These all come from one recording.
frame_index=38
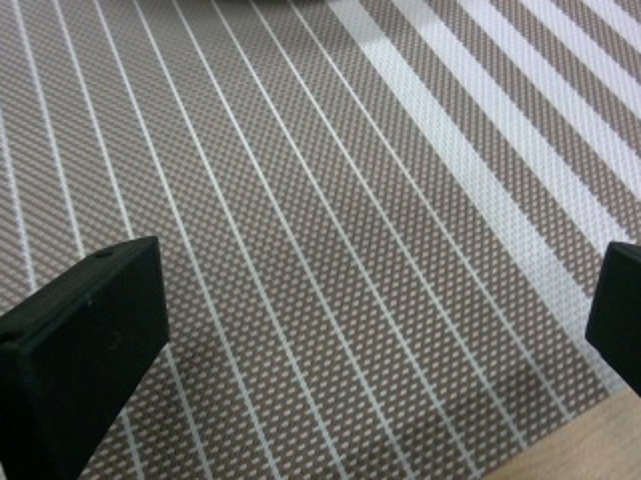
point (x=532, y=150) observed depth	13 centimeters.
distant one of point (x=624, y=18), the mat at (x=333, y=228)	Point (x=624, y=18).
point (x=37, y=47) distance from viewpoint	15 centimeters.
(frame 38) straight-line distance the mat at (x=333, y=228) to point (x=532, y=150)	7 centimeters.
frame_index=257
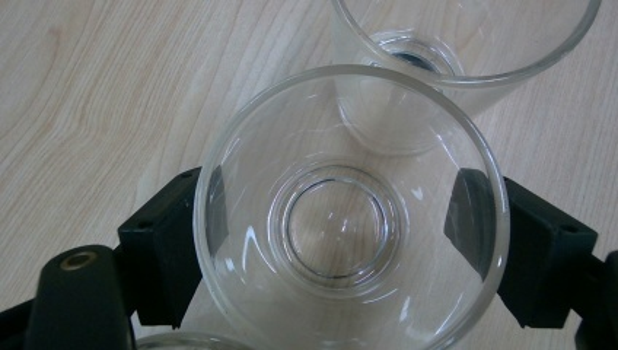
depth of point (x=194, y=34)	18 centimeters.
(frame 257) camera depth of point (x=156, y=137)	17 centimeters.
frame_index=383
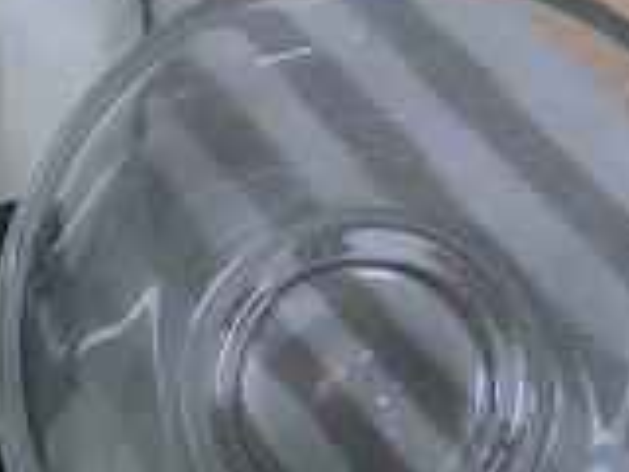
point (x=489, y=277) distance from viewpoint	16 centimeters.
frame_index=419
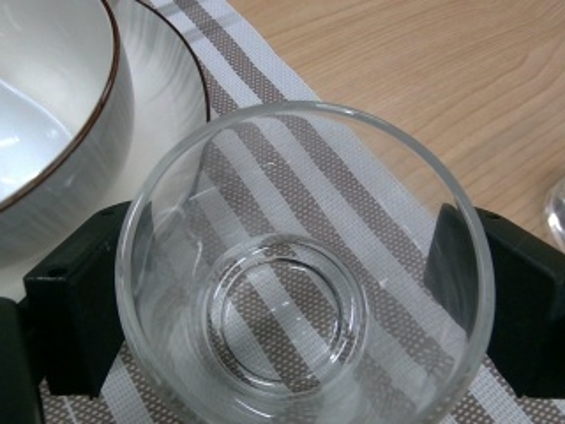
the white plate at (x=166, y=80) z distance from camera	18 centimeters.
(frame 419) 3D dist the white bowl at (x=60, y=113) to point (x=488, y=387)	20 centimeters.
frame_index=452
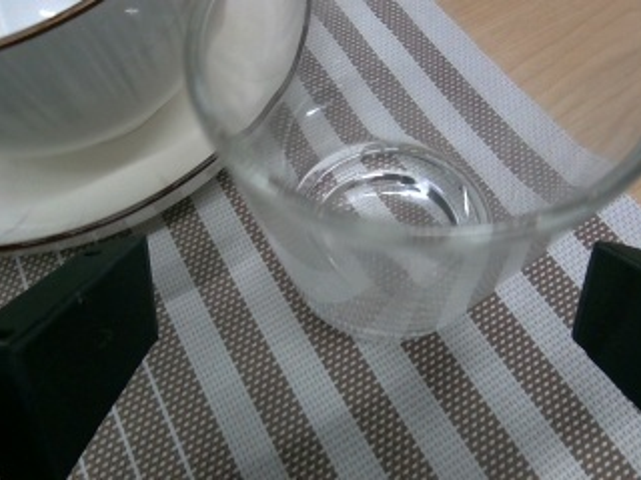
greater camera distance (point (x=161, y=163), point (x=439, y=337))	Point (x=161, y=163).
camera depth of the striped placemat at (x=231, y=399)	13 centimeters.
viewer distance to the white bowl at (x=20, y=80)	9 centimeters.
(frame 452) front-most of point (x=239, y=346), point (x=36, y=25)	Point (x=36, y=25).
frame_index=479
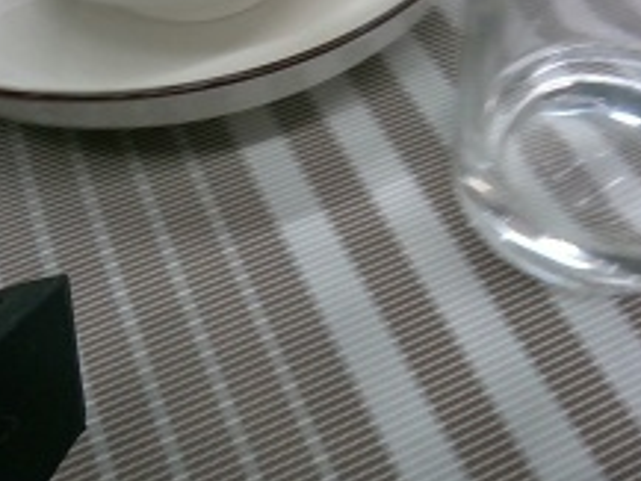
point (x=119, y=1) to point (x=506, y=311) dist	11 centimeters.
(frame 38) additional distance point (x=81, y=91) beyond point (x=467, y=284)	3 centimeters.
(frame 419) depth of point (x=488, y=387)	15 centimeters.
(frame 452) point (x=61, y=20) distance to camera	9 centimeters.
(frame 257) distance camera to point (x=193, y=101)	17 centimeters.
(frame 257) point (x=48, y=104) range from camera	18 centimeters.
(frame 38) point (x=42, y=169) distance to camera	13 centimeters.
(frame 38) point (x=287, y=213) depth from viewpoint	12 centimeters.
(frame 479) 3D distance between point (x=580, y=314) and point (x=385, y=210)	5 centimeters.
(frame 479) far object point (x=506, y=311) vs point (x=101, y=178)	Point (x=101, y=178).
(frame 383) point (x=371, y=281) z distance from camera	17 centimeters.
